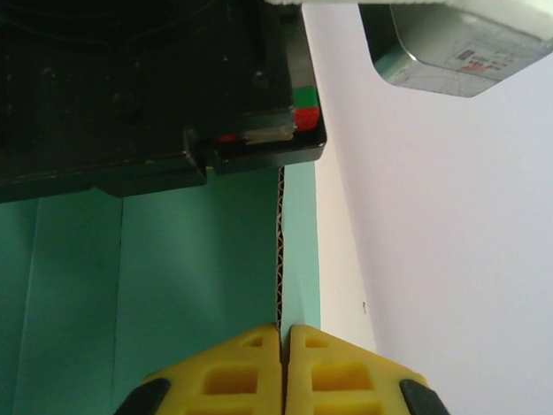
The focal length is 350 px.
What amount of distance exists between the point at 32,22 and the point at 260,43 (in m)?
0.04

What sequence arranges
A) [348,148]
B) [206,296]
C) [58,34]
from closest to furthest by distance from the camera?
[58,34]
[206,296]
[348,148]

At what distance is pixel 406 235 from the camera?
0.53 metres

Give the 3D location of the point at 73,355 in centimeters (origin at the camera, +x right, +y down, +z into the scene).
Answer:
(-7.8, 5.7, 13.2)

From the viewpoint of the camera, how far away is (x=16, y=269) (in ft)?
0.42

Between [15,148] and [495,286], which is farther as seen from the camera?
[495,286]

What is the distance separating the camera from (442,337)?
542 mm

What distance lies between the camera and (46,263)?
134mm

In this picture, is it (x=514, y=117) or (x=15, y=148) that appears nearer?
(x=15, y=148)

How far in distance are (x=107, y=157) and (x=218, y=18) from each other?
0.113 feet

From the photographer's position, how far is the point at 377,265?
22.31 inches

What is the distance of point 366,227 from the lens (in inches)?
22.05

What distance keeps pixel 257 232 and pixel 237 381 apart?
5.8 centimetres

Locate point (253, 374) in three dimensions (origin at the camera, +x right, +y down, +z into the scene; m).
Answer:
(-0.005, 0.034, 0.069)

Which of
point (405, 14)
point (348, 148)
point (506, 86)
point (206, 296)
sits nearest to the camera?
point (405, 14)

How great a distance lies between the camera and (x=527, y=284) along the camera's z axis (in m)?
0.47

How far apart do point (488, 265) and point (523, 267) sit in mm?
41

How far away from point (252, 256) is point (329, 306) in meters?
0.29

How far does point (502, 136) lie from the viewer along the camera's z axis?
44.3 cm

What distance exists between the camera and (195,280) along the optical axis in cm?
13.0

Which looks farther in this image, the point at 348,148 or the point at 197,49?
the point at 348,148

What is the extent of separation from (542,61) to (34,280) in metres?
0.54

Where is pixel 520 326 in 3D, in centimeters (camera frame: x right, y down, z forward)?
(34.8, 16.9, 48.4)
